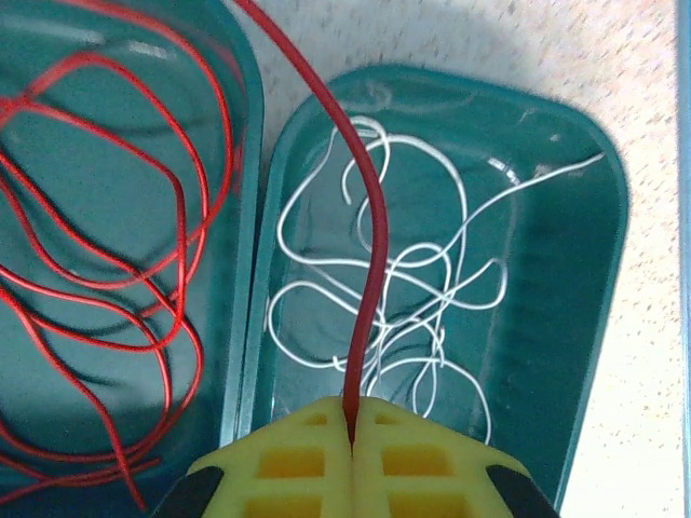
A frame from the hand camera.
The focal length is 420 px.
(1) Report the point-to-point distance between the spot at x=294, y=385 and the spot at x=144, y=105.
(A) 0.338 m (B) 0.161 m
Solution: B
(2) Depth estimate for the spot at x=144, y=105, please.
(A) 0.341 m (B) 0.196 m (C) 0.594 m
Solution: B
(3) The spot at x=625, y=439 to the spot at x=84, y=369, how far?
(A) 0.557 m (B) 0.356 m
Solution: B
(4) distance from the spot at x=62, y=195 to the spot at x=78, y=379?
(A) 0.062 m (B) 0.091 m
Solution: B
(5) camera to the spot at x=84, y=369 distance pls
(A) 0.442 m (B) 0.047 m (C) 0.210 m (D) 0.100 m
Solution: C
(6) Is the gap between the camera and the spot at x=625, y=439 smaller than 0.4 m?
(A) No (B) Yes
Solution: B
